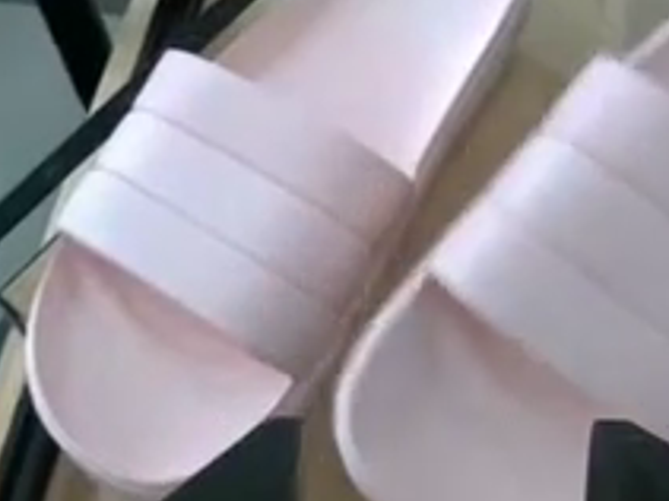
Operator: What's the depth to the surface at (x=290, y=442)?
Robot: Estimated at 9.8 centimetres.
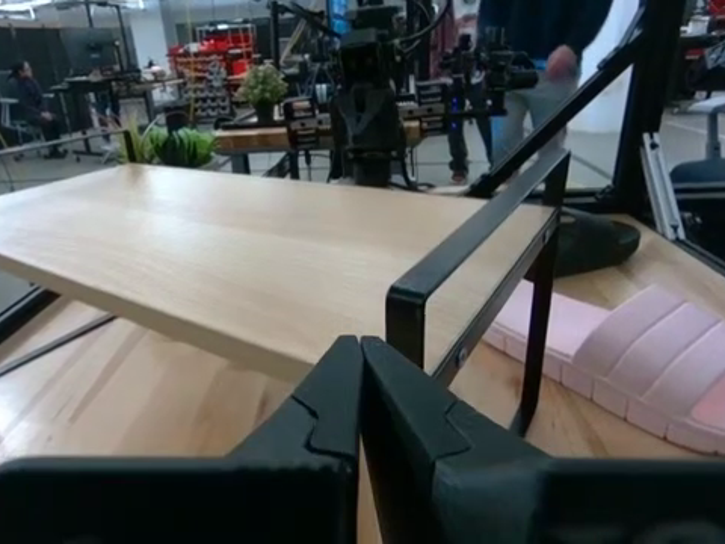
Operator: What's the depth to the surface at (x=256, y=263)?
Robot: Estimated at 22.5 centimetres.
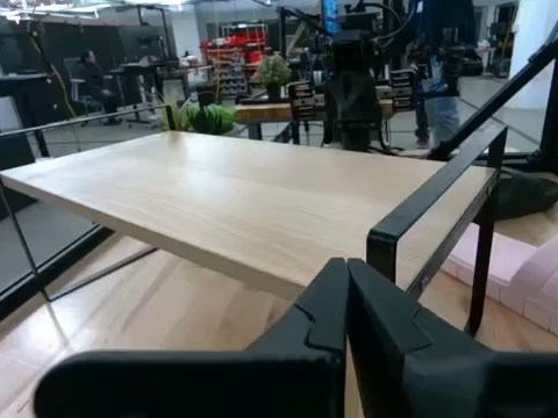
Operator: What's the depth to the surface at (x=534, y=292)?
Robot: Estimated at 32.3 centimetres.
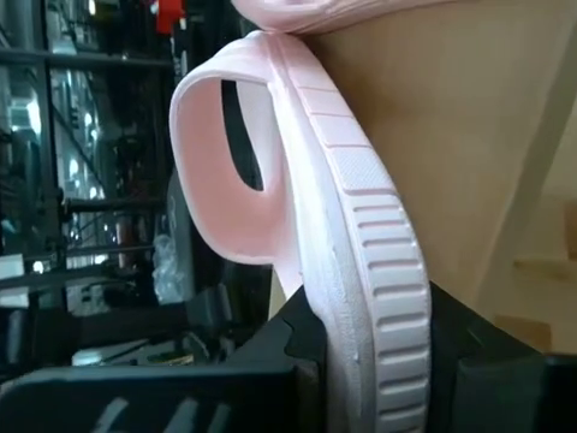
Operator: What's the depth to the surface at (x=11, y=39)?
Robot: Estimated at 337.7 centimetres.
